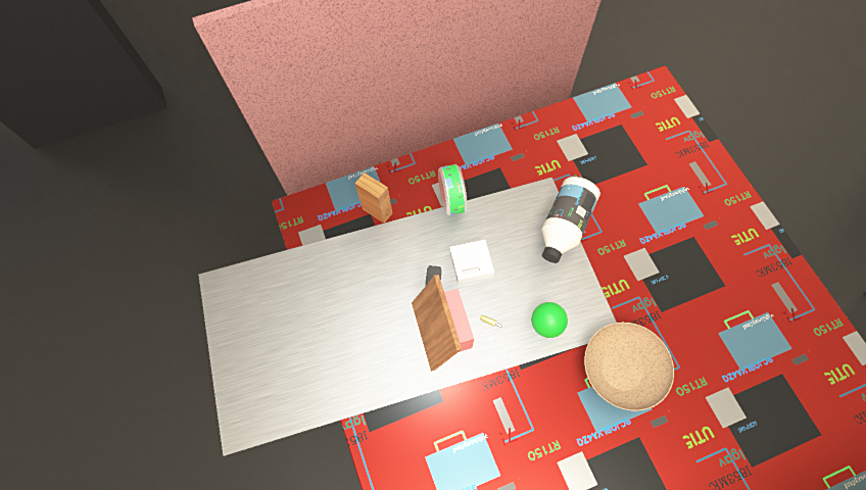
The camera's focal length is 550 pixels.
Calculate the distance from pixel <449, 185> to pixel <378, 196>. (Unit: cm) 11.9 cm
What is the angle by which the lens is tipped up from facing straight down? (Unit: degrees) 23 deg
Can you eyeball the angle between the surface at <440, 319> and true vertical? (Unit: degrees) 23 deg
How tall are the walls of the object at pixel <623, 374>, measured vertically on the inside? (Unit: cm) 3.4 cm
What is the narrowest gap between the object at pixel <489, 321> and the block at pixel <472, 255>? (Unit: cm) 6.2 cm
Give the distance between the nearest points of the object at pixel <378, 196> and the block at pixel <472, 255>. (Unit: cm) 12.7 cm
